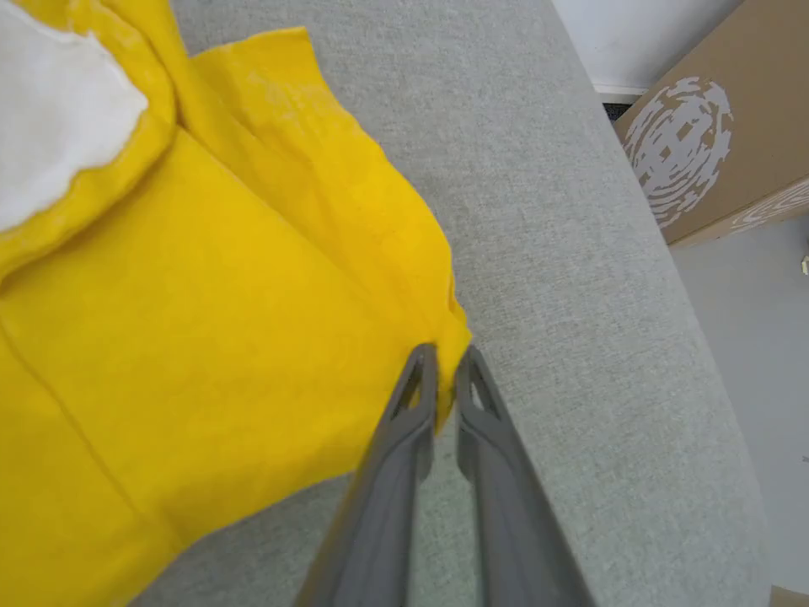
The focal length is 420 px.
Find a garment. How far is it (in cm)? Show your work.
Location: (163, 335)
Edge pixels: (188, 57), (188, 545)
Size in pixels = 545 - 57 = 488 px
Real size: about 11.9 cm
Depth = focal length * real size / size in pixels = 420 * 11.9 / 488 = 10.2 cm
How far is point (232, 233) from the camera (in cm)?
10.5
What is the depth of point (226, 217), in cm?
10.5
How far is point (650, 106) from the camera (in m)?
0.620
